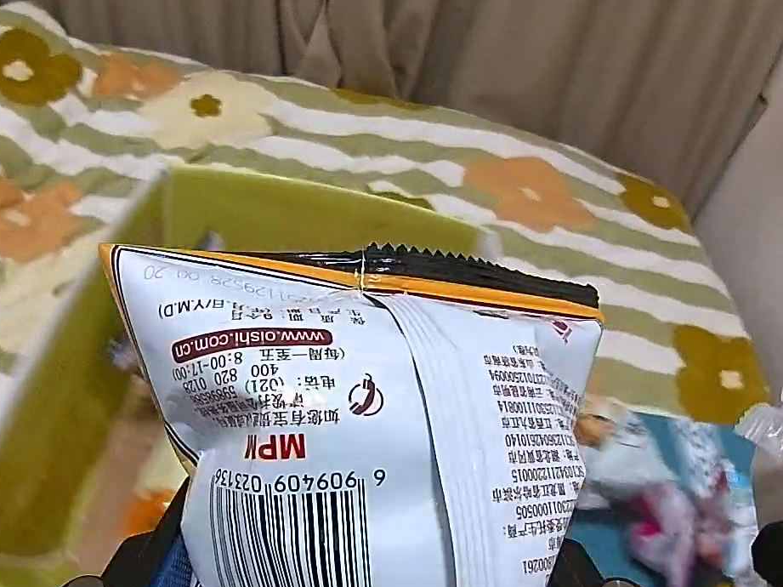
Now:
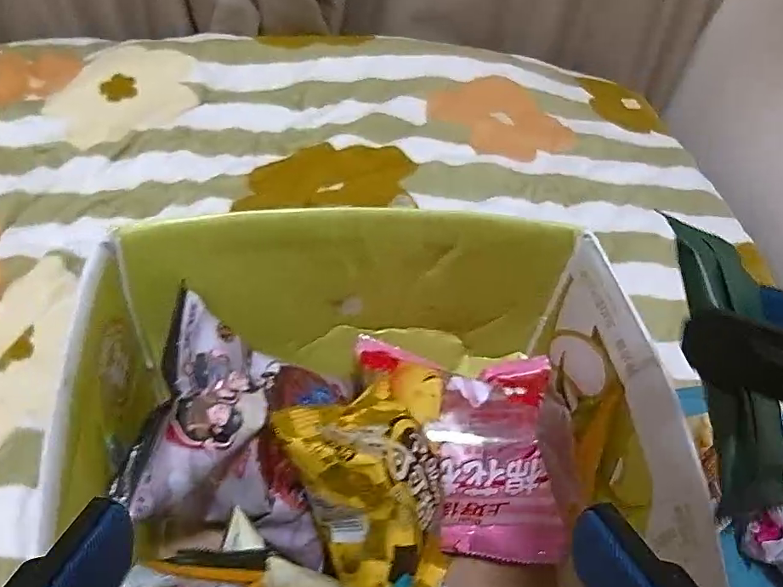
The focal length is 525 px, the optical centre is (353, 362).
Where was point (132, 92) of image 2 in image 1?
[216, 112]
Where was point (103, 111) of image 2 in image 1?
[188, 122]
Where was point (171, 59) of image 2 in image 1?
[255, 91]
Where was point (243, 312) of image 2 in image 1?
[234, 245]
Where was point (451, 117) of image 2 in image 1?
[482, 185]
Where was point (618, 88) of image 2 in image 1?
[653, 187]
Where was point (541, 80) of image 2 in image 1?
[579, 168]
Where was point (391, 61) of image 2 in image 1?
[443, 130]
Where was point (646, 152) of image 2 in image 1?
[660, 245]
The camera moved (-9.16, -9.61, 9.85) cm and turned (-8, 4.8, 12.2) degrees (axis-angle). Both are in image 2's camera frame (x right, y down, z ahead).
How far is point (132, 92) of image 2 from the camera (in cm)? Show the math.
In image 1: (216, 112)
Lens distortion: too large to triangulate
Depth by eye ≈ 80.0 cm
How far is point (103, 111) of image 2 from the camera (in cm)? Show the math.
In image 1: (188, 122)
Lens distortion: too large to triangulate
Depth by eye ≈ 77.5 cm
